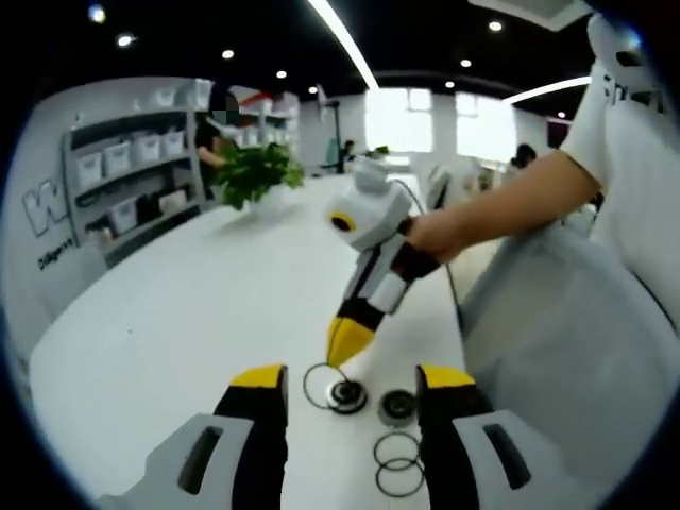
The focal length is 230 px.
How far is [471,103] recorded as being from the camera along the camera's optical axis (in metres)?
3.528

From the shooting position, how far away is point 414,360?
25.5 centimetres

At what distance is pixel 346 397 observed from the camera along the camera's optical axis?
0.656 feet

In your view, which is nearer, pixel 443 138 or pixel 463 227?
pixel 463 227

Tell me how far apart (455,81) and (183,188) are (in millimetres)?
5326

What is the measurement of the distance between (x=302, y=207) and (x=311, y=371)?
79.0cm

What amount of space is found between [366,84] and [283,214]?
16.127ft

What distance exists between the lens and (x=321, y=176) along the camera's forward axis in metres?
1.839

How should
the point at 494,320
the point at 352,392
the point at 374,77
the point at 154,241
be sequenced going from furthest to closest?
1. the point at 374,77
2. the point at 154,241
3. the point at 494,320
4. the point at 352,392

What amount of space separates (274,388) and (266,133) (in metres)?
3.793

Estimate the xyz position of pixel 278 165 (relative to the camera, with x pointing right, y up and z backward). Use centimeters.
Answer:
(-23.4, 33.2, -70.4)

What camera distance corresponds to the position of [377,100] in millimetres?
4064

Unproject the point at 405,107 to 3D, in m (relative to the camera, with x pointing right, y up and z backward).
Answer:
(1.270, 3.361, -3.998)

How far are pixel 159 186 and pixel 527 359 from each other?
3.098m

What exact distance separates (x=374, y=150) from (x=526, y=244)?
4200 mm

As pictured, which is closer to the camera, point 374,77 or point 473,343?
point 473,343

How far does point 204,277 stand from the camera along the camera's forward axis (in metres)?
0.463

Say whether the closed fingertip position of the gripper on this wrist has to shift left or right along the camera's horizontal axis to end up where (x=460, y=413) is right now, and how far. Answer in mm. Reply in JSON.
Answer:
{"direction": "right", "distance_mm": 36}

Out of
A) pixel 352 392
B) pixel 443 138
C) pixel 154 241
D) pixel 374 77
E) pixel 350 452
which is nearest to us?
pixel 350 452

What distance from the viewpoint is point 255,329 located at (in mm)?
317

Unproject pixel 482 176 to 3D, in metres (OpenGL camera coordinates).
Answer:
(2.660, 1.667, -3.643)

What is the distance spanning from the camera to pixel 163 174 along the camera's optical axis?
1.866m

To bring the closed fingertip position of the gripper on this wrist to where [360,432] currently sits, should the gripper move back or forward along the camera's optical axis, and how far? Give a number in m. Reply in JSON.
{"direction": "forward", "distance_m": 0.064}

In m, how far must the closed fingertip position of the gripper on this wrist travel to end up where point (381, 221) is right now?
0.127

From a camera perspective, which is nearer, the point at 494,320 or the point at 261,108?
the point at 494,320

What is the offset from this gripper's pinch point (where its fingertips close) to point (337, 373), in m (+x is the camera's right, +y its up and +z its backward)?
(-0.015, -0.075, -0.133)

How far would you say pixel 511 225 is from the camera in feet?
0.721
